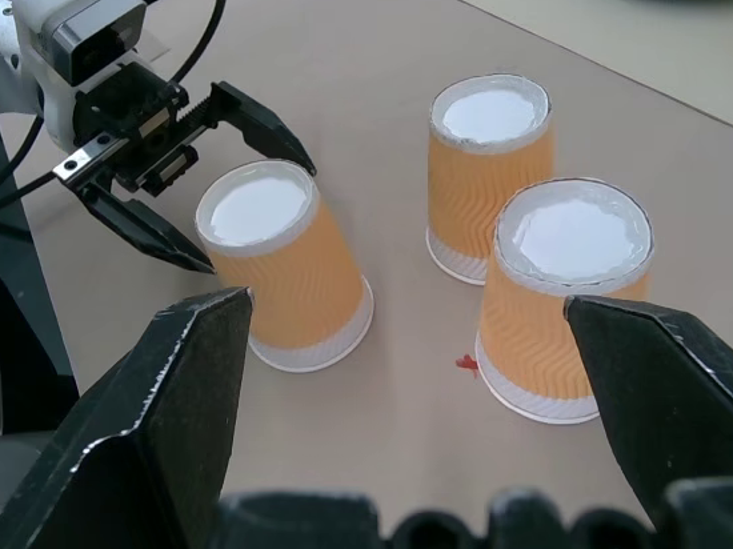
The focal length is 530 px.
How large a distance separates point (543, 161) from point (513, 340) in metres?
0.086

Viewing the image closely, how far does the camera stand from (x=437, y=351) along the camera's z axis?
26.4cm

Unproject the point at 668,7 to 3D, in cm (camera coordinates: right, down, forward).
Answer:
(24.2, -21.5, 41.6)

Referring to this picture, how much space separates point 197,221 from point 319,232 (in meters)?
0.052

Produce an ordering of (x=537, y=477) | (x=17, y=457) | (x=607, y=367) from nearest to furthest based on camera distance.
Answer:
1. (x=607, y=367)
2. (x=537, y=477)
3. (x=17, y=457)

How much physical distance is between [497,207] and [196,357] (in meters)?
0.194

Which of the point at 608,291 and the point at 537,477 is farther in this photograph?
the point at 537,477

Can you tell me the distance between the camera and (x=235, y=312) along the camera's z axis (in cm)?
9.2

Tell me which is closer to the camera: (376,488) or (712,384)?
(712,384)

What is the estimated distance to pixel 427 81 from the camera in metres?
0.407

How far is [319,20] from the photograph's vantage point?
499 millimetres

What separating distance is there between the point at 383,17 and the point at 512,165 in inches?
12.64

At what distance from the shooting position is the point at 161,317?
76mm

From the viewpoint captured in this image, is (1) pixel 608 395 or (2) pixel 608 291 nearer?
(1) pixel 608 395

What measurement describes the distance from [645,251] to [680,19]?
33.6 cm

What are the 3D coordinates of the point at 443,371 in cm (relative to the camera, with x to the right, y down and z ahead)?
(3.7, 4.7, 25.6)

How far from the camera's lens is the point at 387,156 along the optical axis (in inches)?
14.10

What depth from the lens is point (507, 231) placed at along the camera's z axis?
188 millimetres

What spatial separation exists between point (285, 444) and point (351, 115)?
251mm

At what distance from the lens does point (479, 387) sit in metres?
0.248

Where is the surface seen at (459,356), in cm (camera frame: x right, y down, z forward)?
(4.6, 4.0, 26.0)

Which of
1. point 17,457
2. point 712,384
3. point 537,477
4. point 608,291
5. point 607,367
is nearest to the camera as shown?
point 712,384

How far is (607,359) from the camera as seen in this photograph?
89mm
